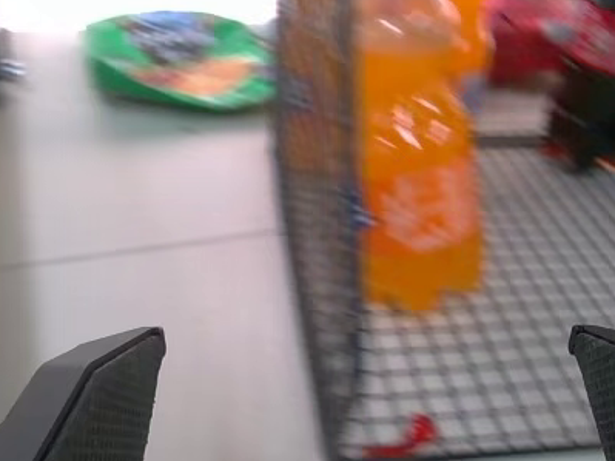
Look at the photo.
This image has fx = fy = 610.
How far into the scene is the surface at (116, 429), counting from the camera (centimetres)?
8.1cm
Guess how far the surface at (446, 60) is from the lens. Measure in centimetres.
24.0cm
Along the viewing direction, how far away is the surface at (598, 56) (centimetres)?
36.0cm
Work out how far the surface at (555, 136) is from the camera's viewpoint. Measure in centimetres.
40.0cm
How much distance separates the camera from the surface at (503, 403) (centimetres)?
23.8cm
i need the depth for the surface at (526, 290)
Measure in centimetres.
29.9cm
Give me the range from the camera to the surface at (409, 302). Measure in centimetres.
26.9cm
